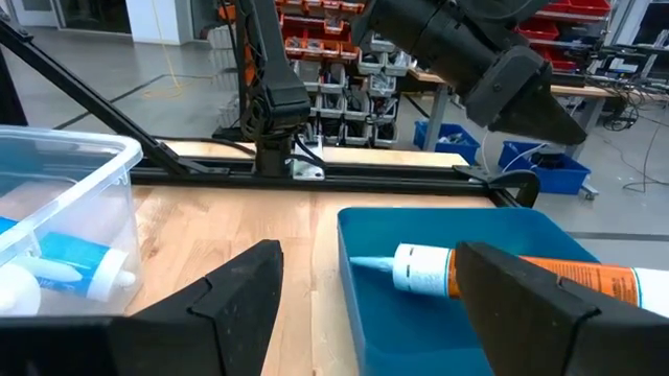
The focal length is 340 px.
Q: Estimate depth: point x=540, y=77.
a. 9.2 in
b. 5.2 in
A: a
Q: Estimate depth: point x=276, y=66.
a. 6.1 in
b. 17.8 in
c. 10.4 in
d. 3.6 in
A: b
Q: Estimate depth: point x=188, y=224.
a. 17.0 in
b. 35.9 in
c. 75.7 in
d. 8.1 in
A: a
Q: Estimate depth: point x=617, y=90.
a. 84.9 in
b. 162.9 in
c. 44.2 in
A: a
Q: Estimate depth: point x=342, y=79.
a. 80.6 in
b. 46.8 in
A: a
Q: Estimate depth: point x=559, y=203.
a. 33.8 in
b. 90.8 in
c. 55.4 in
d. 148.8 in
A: b
